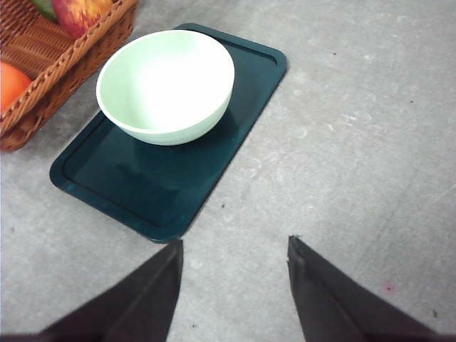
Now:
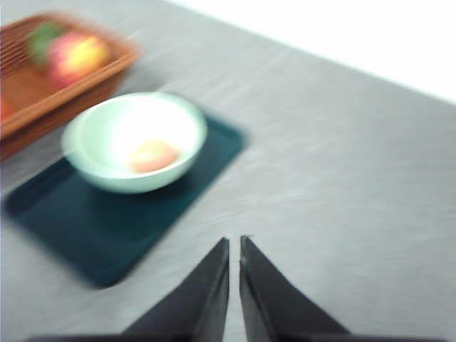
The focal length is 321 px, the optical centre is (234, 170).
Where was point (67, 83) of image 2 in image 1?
[83, 28]
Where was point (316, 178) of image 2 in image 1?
[376, 95]
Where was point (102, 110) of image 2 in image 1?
[127, 55]
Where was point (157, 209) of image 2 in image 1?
[204, 157]
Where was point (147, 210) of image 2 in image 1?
[194, 159]
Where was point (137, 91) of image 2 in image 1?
[158, 22]
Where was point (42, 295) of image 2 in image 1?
[112, 255]
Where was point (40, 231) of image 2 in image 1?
[96, 194]
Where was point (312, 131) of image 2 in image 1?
[367, 36]
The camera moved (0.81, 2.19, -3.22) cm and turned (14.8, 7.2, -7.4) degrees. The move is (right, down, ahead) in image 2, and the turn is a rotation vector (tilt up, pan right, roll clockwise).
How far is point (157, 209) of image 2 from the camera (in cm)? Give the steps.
Same point in image 1: (204, 157)
Lens distortion: small
Without the rotation = (204, 157) rotated by (-14.8, -7.2, 7.4) degrees = (158, 235)
Disparity in y = 235 − 209 = 26 px
Pixels from centre = 235 − 170 = 65 px
Depth = (focal length × move down − pixels from centre × move ahead) / disparity = (321 × 2.19 − 65 × (-3.22)) / 26 = (702.99 − (-209.3)) / 26 = 912.29 / 26 = 35.1 cm
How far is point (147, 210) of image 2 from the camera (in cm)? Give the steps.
Same point in image 1: (194, 159)
Lens distortion: small
Without the rotation = (194, 159) rotated by (-14.8, -7.2, 7.4) degrees = (147, 236)
Disparity in y = 236 − 210 = 26 px
Pixels from centre = 236 − 170 = 66 px
Depth = (focal length × move down − pixels from centre × move ahead) / disparity = (321 × 2.19 − 66 × (-3.22)) / 26 = (702.99 − (-212.52)) / 26 = 915.51 / 26 = 35.2 cm
